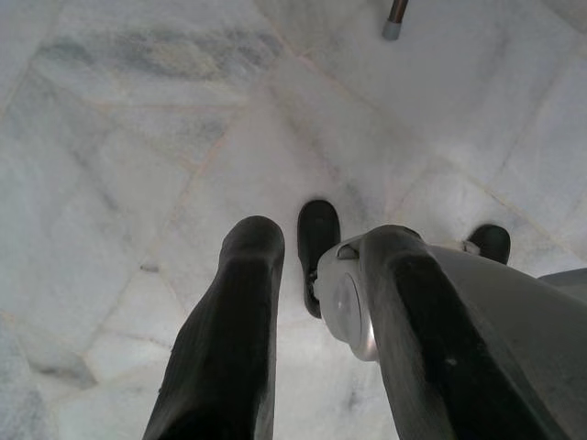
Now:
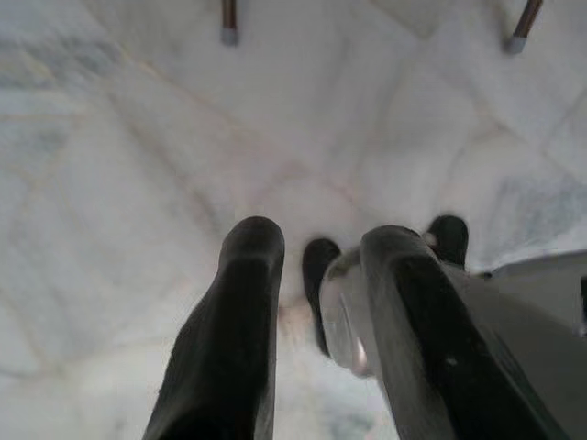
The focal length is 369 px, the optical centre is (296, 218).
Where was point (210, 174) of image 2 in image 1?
[362, 167]
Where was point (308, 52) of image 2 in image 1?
[464, 49]
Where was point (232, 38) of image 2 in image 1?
[395, 33]
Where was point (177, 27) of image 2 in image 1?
[338, 21]
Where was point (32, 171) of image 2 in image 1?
[194, 159]
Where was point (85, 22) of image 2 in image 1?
[249, 15]
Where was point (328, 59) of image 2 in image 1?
[484, 56]
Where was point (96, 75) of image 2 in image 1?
[258, 67]
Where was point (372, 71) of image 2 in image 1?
[526, 70]
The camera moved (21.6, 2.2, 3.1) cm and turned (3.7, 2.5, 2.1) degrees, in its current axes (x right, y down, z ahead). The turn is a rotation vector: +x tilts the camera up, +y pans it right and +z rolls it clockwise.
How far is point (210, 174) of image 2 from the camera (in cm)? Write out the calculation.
Same point in image 1: (362, 167)
Lens distortion: small
Corrected for the turn = (362, 167) rotated by (-3.7, -2.5, -2.1) degrees = (344, 189)
Disparity in x = 344 - 210 = 134 px
Pixels from centre = 344 - 296 = 48 px
Depth = (focal length × move right - pixels from centre × move ahead) / disparity = (369 × 21.6 - 48 × 3.1) / 134 = (7970.4 - 148.8) / 134 = 7821.6 / 134 = 58.4 cm
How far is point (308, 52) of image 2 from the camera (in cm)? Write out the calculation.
Same point in image 1: (464, 49)
Lens distortion: small
Corrected for the turn = (464, 49) rotated by (-3.7, -2.5, -2.1) degrees = (435, 74)
Disparity in x = 435 - 308 = 127 px
Pixels from centre = 435 - 296 = 139 px
Depth = (focal length × move right - pixels from centre × move ahead) / disparity = (369 × 21.6 - 139 × 3.1) / 127 = (7970.4 - 430.9) / 127 = 7539.5 / 127 = 59.4 cm
